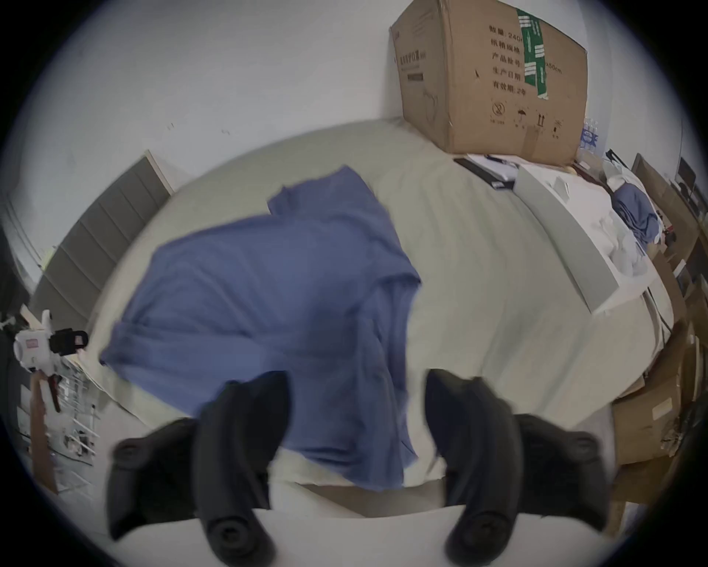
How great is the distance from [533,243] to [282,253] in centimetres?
37.4

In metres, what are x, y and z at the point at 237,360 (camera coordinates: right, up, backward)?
(-0.142, -0.094, -0.221)

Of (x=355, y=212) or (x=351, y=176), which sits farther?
(x=351, y=176)

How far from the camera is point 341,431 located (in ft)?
0.51

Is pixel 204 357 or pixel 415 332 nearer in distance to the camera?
pixel 415 332

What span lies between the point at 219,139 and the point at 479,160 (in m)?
1.24

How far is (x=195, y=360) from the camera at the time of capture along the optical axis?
0.23 meters

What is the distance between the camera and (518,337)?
0.17 metres

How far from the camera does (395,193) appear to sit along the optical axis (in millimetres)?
349

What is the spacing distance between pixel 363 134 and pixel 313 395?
79.9 cm

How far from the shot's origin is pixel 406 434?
147mm

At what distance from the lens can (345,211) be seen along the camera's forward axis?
1.028 ft

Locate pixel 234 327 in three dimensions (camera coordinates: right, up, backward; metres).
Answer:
(-0.160, -0.058, -0.250)

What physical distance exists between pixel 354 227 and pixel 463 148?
0.43 m

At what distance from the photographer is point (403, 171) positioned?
15.67 inches

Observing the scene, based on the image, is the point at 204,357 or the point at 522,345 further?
the point at 204,357

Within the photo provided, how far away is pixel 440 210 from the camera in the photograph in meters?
0.30

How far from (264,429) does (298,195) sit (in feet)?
1.35

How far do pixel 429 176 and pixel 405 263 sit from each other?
25.1cm

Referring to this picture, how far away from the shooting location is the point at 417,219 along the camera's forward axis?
300 millimetres

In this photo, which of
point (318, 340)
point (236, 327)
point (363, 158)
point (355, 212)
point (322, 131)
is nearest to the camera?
point (318, 340)

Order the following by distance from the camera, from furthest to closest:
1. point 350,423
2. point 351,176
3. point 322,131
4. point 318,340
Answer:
point 322,131
point 351,176
point 318,340
point 350,423

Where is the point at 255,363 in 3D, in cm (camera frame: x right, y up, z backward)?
(-11.3, -9.1, -21.5)
